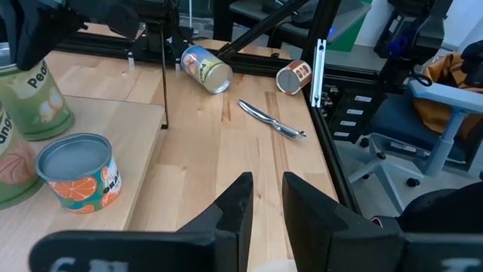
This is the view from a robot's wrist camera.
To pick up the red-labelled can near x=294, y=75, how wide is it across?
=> 0.059 m
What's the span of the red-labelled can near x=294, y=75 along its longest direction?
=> 0.084 m
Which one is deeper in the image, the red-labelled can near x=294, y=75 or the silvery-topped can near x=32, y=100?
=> the red-labelled can
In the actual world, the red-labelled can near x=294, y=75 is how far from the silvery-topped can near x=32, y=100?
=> 0.450 m
